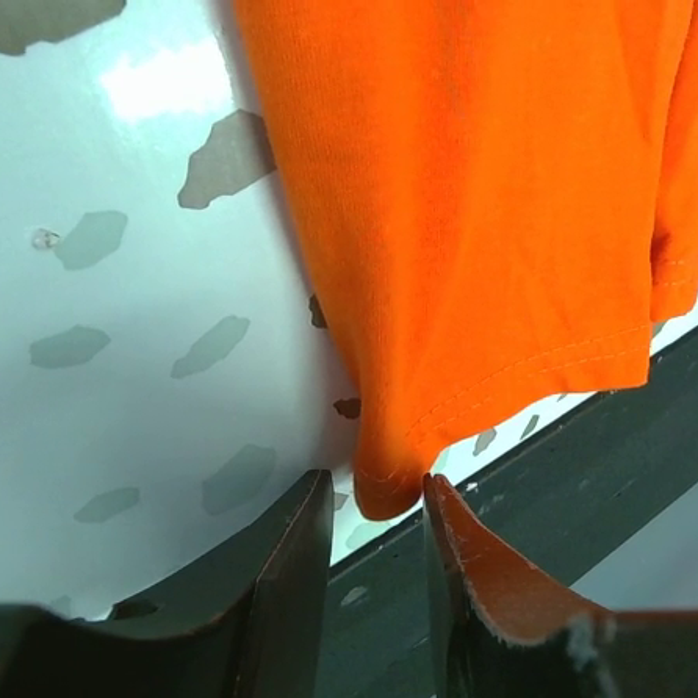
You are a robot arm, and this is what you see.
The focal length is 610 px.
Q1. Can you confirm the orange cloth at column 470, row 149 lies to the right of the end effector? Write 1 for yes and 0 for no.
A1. 1

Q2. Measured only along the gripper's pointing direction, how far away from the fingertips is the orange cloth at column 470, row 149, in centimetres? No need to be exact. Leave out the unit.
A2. 3

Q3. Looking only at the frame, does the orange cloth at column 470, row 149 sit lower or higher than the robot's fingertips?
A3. higher

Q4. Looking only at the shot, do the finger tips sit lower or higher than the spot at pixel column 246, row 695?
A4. higher

